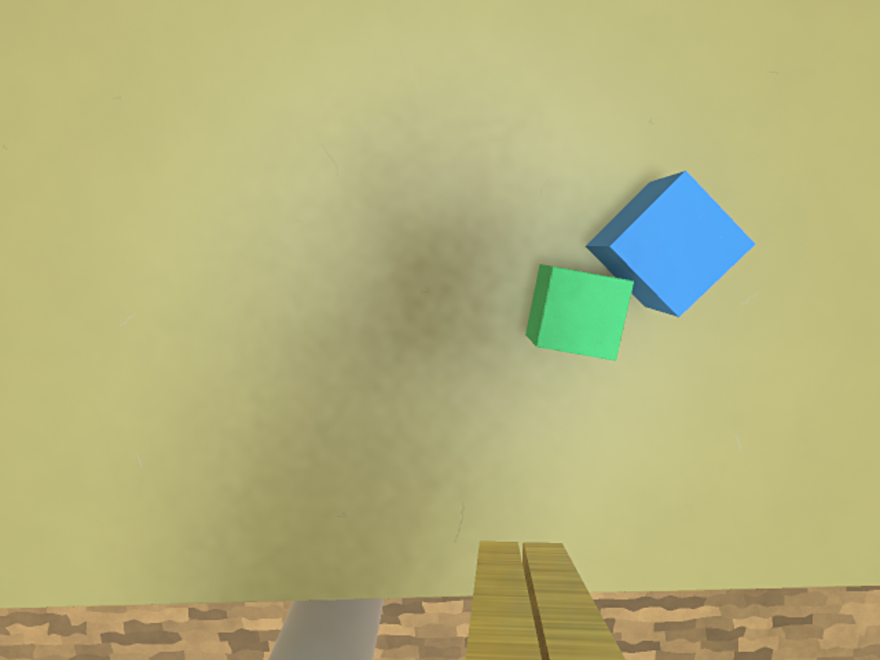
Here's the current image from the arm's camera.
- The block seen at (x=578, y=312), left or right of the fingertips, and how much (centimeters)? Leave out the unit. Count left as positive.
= -5.3
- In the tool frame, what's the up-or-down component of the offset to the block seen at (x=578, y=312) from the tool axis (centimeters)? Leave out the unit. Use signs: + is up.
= 1.6
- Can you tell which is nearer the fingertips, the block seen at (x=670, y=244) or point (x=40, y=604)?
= block seen at (x=670, y=244)
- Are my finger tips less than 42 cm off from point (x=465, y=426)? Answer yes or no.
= yes
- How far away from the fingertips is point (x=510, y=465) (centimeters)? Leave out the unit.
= 28.5
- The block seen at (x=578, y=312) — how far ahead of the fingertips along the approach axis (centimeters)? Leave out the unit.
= 22.5
